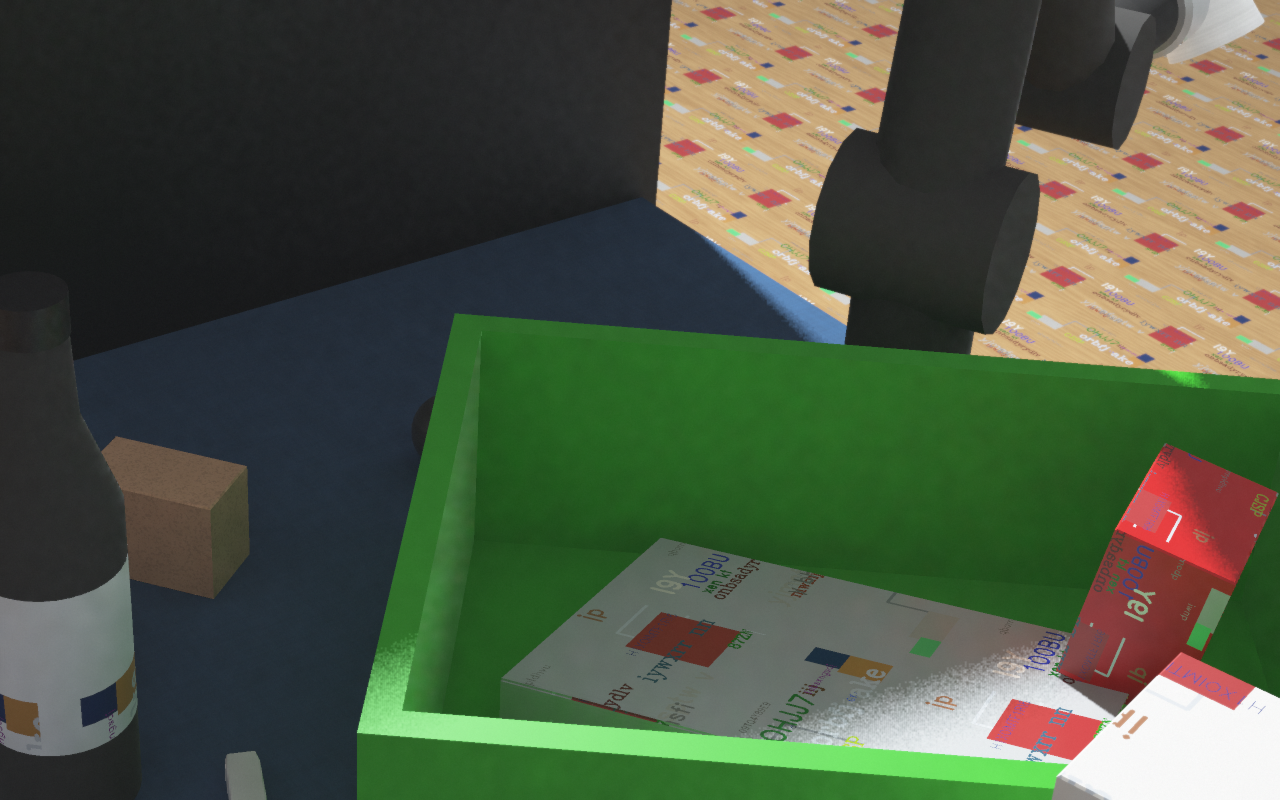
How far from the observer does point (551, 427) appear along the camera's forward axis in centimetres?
104.6

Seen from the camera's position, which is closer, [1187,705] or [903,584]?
[1187,705]

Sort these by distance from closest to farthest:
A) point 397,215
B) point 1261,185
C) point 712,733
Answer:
point 712,733
point 397,215
point 1261,185

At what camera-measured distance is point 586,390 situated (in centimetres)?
103.5

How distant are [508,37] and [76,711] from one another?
0.557 meters

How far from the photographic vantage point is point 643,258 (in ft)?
4.424

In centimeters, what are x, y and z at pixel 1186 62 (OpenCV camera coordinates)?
(102.3, -63.2, 418.2)

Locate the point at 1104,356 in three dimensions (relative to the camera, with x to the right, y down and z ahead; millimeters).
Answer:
(666, -62, 3205)

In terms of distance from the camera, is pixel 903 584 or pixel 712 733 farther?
pixel 903 584

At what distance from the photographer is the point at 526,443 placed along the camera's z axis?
3.450 ft

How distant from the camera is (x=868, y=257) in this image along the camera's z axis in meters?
1.066

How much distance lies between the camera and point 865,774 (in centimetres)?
77.6

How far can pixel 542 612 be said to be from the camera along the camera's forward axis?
1036 mm

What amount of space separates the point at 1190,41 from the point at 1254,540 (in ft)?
2.289

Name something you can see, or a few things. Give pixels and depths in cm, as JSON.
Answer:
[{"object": "box", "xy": [1166, 572], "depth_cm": 89.5}]

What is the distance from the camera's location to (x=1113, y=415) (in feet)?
3.379

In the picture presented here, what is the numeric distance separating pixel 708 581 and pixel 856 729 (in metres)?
0.141

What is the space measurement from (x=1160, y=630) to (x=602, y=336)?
28.4cm
